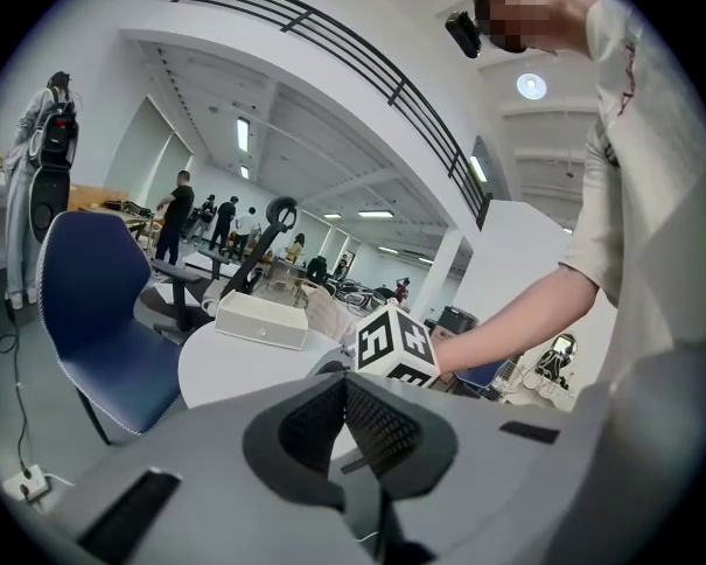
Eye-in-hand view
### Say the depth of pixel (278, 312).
Estimated at 49.6 cm.

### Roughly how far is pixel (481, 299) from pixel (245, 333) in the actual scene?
Looks like 388.5 cm.

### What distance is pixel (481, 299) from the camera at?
Approximately 307.0 cm.

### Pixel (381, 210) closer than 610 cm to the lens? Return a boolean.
True

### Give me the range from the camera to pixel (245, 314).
Looks like 40.2 cm.

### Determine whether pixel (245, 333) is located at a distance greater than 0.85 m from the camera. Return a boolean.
False

